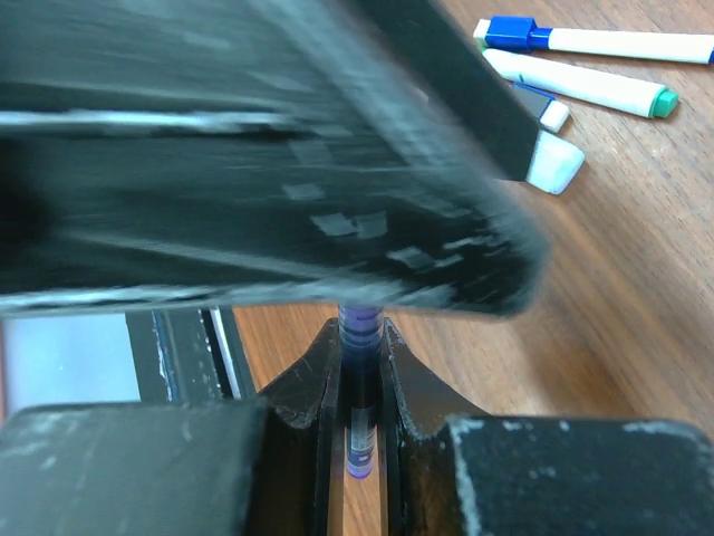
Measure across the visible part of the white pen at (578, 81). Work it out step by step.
Physical size ≈ 1.3 cm
Edge pixels: (575, 97), (582, 68)
Size in pixels = √((582 - 575)² + (97 - 68)²) = 30 px
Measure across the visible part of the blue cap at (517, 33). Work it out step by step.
Physical size ≈ 3.0 cm
Edge pixels: (487, 30), (547, 36)
Size in pixels = √((547 - 487)² + (36 - 30)²) = 60 px
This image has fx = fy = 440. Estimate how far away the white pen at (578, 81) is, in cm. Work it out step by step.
Distance from the camera = focal length · physical size / size in pixels = 440 · 1.3 / 30 = 19.1 cm
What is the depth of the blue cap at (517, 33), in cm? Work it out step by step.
Distance from the camera = focal length · physical size / size in pixels = 440 · 3.0 / 60 = 22.0 cm
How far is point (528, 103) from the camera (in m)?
0.211
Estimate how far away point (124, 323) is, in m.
0.439
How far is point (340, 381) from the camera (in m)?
0.110
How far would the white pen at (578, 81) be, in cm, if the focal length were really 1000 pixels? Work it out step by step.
Distance from the camera = focal length · physical size / size in pixels = 1000 · 1.3 / 30 = 43.3 cm
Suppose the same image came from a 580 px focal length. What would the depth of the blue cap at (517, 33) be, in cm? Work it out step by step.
Distance from the camera = focal length · physical size / size in pixels = 580 · 3.0 / 60 = 29.0 cm
